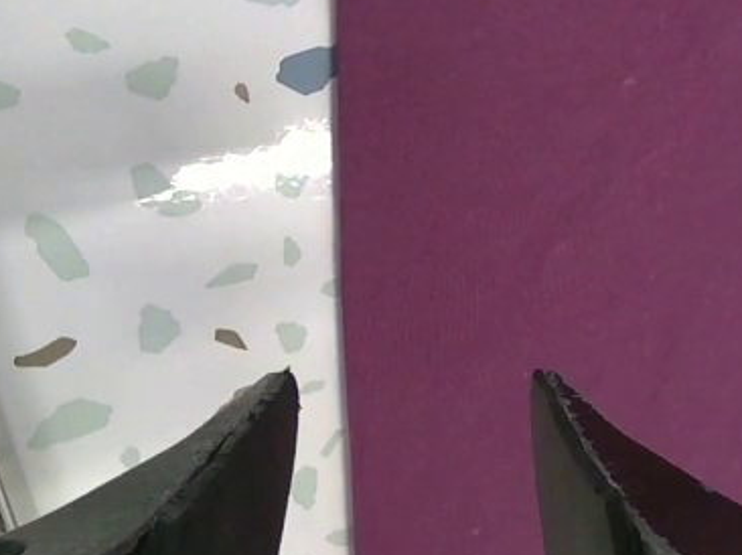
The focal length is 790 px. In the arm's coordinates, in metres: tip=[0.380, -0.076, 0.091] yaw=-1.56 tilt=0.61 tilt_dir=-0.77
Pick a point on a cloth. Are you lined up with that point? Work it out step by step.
Cloth: pixel (718, 92)
Going straight down, the gripper lands at: (297, 232)
Gap right in the image ≈ 0.142 m
Gap up in the image ≈ 0.025 m
Image right, in the arm's axes = (cos(yaw), sin(yaw)) = (cos(-1.56), sin(-1.56)) = (0.011, -1.000)
Image up, in the arm's axes = (-sin(yaw), cos(yaw)) = (1.000, 0.011)
Move = gap right * image right + gap up * image up = 0.142 * (0.011, -1.000) + 0.025 * (1.000, 0.011) = (0.027, -0.142) m
Goal = tip + move = (0.380, -0.076) + (0.027, -0.142) = (0.407, -0.218) m
Length of the move = sqrt(0.027^2 + (-0.142)^2) = 0.145 m
Lined up (within 0.02 m)? 0.145 >= 0.02, so no
